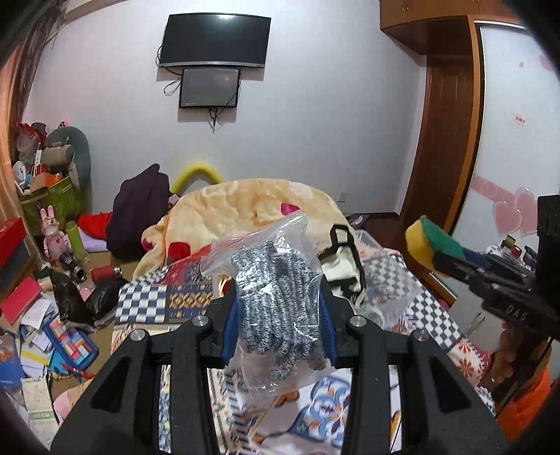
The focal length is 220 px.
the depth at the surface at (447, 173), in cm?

158.4

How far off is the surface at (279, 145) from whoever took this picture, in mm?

1579

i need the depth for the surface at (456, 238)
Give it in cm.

109.7

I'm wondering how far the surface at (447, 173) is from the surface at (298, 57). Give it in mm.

1700

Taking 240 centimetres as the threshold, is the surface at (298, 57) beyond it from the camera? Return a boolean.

False

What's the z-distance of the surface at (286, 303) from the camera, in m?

0.102

